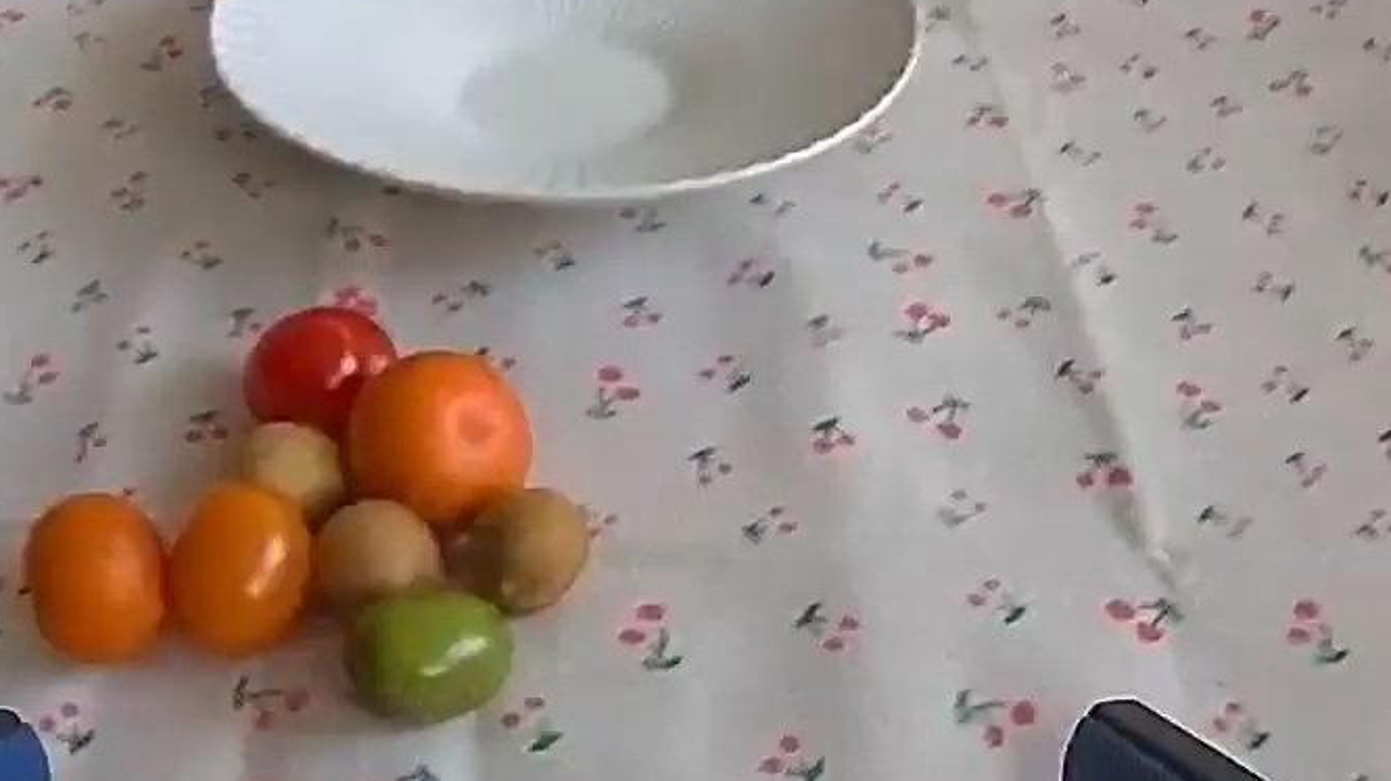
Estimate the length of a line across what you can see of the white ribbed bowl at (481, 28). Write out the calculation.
Physical size ≈ 21.4 cm
Opposite edges: (211, 27), (917, 27)
Apparent size = 917 − 211 = 706 px
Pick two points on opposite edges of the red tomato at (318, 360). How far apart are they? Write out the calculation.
Physical size ≈ 3.2 cm
Opposite edges: (277, 420), (353, 310)
Apparent size = √((353 − 277)² + (420 − 310)²) = 134 px
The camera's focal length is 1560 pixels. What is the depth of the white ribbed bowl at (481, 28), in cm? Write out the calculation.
Depth = focal length × physical size ÷ apparent size = 1560 × 21.4 ÷ 706 = 47.3 cm
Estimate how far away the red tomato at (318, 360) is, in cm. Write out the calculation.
Depth = focal length × physical size ÷ apparent size = 1560 × 3.2 ÷ 134 = 37.3 cm
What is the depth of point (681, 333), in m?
0.411
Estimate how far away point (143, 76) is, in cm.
51.2
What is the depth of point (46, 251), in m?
0.442
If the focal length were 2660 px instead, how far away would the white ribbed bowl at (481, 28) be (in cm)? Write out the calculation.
Depth = focal length × physical size ÷ apparent size = 2660 × 21.4 ÷ 706 = 80.6 cm
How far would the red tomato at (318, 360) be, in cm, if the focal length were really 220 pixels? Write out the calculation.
Depth = focal length × physical size ÷ apparent size = 220 × 3.2 ÷ 134 = 5.3 cm
